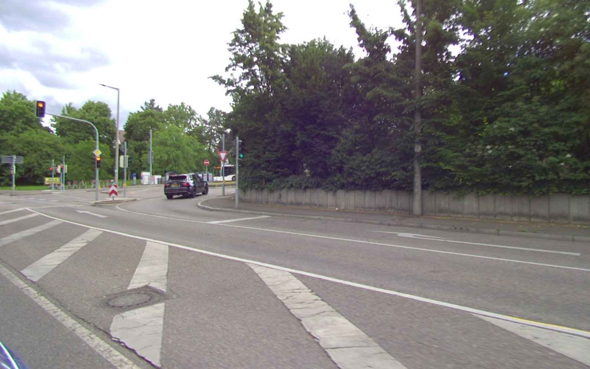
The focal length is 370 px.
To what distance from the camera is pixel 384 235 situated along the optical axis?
9.37m

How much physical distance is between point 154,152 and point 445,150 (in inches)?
2339

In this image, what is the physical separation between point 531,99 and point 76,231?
13877mm

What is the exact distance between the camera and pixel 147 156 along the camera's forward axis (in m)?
64.0

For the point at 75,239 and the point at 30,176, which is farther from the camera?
the point at 30,176

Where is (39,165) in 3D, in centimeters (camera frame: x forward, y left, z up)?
(6368, 4331, 326)

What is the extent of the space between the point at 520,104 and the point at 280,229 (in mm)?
7675

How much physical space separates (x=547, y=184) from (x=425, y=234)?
4.39 metres

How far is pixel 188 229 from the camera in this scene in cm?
1088

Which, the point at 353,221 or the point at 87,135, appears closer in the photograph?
the point at 353,221

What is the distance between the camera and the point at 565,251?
276 inches

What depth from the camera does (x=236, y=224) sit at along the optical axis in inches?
477

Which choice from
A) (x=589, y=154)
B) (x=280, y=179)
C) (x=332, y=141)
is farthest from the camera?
(x=280, y=179)

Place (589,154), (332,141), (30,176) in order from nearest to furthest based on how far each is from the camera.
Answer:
1. (589,154)
2. (332,141)
3. (30,176)

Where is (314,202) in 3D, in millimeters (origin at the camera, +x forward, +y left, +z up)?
(17006, -893, -780)

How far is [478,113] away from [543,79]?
339 centimetres

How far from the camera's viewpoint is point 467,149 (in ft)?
39.3

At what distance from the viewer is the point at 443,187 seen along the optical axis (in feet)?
42.6

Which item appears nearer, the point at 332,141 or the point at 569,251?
the point at 569,251

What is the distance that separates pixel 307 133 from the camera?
16771mm

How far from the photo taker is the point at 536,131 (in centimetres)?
1023

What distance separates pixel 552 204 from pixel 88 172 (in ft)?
208

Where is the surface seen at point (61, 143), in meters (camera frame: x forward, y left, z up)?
(66.51, 41.48, 7.18)
